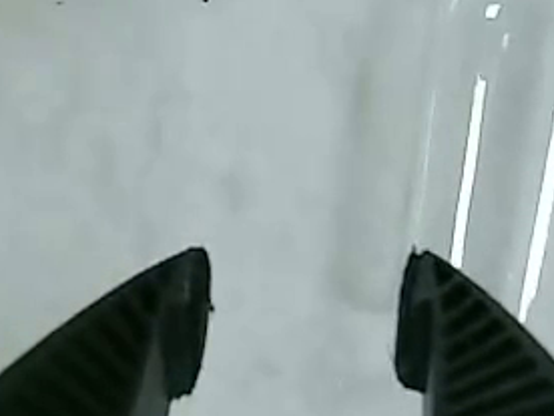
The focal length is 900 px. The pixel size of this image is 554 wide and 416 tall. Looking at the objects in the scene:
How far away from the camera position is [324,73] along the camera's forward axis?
0.210 m

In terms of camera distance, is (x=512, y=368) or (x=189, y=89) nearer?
(x=512, y=368)

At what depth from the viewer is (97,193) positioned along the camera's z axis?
0.697 feet

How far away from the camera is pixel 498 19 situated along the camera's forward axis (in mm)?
209

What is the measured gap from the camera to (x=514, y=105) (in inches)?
8.51

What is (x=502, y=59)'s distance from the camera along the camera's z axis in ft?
0.696

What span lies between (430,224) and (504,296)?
29 mm

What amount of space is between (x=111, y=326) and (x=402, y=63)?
115 millimetres

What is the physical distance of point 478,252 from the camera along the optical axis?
228 millimetres

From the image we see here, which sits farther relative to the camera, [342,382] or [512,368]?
[342,382]

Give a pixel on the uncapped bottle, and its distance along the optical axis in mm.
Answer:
(516, 137), 219 mm

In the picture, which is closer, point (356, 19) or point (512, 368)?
point (512, 368)

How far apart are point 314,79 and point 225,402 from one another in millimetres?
86

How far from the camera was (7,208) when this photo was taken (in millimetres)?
211

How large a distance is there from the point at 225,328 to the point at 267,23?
7.7 centimetres

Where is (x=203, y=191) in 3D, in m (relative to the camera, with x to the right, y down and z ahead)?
(-0.017, -0.004, 0.215)

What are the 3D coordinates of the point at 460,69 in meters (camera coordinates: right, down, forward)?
(0.043, -0.033, 0.212)

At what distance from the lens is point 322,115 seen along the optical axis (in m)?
0.213
